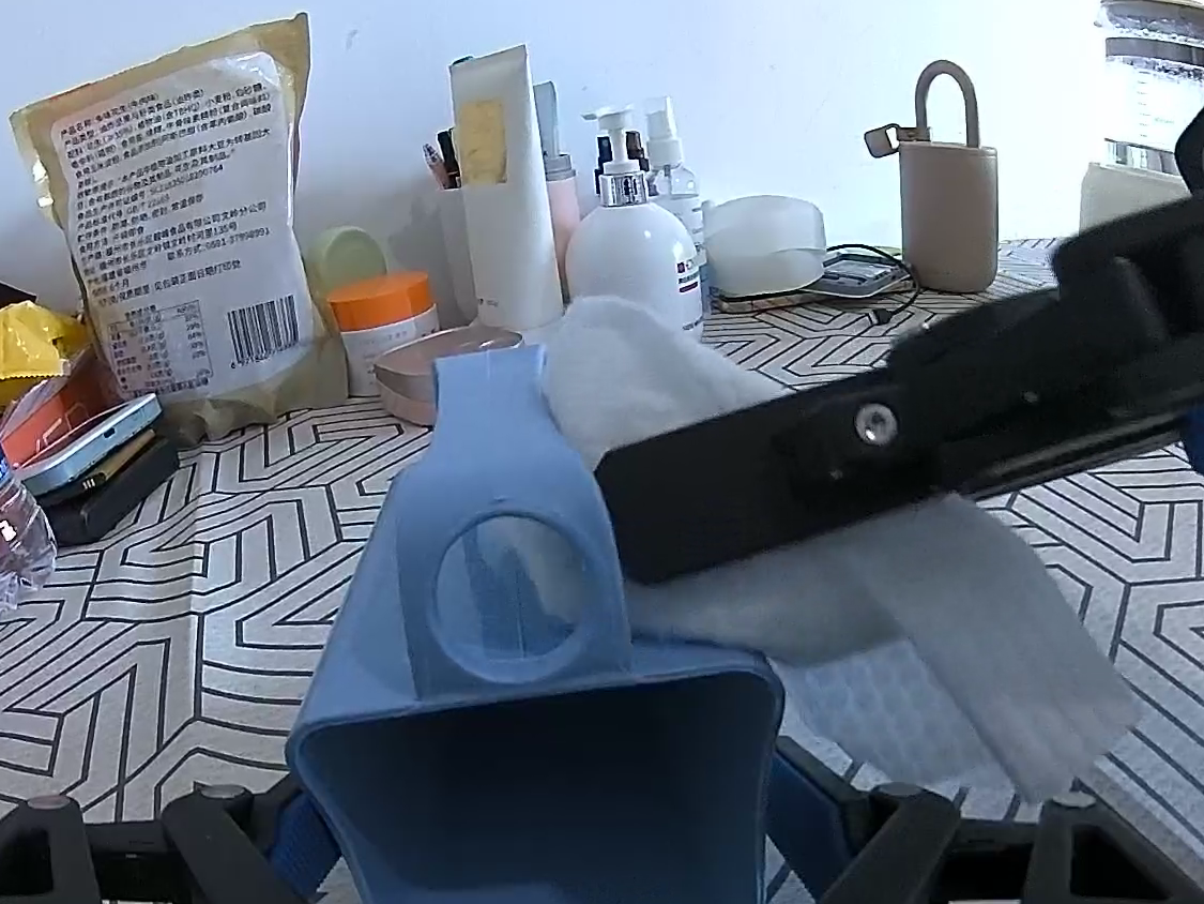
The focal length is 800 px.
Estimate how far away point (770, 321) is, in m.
0.469
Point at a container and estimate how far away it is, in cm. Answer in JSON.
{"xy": [384, 311], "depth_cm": 42.3}
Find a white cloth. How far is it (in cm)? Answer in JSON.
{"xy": [919, 634], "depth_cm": 9.0}
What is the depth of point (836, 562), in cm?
9.4
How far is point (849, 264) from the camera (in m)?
0.504
